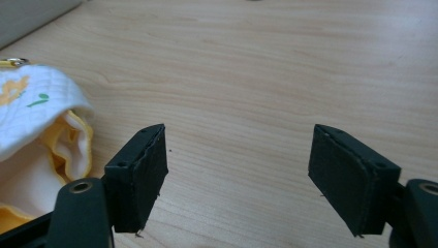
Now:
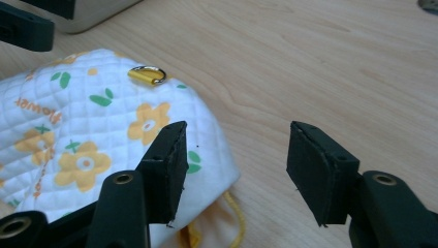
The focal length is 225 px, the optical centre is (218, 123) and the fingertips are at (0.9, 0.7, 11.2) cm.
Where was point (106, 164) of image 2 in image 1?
out of view
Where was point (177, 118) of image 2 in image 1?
[34, 82]
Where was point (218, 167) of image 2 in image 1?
[63, 99]
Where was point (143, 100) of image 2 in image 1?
[7, 79]
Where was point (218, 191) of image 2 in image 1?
[60, 109]
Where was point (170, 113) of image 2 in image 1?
[30, 80]
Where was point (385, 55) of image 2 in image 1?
[219, 28]
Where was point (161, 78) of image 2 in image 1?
[21, 61]
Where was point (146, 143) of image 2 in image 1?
[9, 104]
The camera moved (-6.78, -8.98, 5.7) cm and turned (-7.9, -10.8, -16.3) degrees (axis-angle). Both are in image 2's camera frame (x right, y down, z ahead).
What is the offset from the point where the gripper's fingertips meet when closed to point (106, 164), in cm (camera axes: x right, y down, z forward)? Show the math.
Match in image 1: out of view, so can't triangulate
Estimated depth ≈ 13.3 cm
Right of the camera = (x − centre x) × depth ÷ focal length = (106 − 218) × 13.3 ÷ 225 = -6.6 cm
Down from the camera = (y − centre y) × depth ÷ focal length = (164 − 123) × 13.3 ÷ 225 = 2.4 cm
From the fingertips = (right, down, depth) − fingertips = (-6.6, 2.4, 13.3) − (0.9, 0.7, 11.2) = (-7.5, 1.7, 2.1) cm
Would the fingertips close on that exact spot? no
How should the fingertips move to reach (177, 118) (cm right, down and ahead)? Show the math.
Match in image 1: (34, 82)
Lens distortion: small
With the camera's turn undone = (34, 82) rotated by (7.9, 10.8, 16.3) degrees = (110, 15)
Disparity in y = 15 − 118 = -103 px
Pixels from centre = 15 − 123 = -108 px
Depth = (focal length × move down − pixels from centre × move ahead) ÷ disparity = (225 × (-8.98) − (-108) × 5.7) ÷ (-103) = (-2020.5 − (-615.6)) ÷ (-103) = -1404.9 ÷ (-103) = 13.6 cm
Right of the camera = (x − centre x) × depth ÷ focal length = (177 − 218) × 13.6 ÷ 225 = -2.5 cm
Down from the camera = (y − centre y) × depth ÷ focal length = (118 − 123) × 13.6 ÷ 225 = -0.3 cm
From the fingertips = (right, down, depth) − fingertips = (-2.5, -0.3, 13.6) − (0.9, 0.7, 11.2) = (-3.4, -1.0, 2.4) cm
Would the fingertips close on that exact spot? no
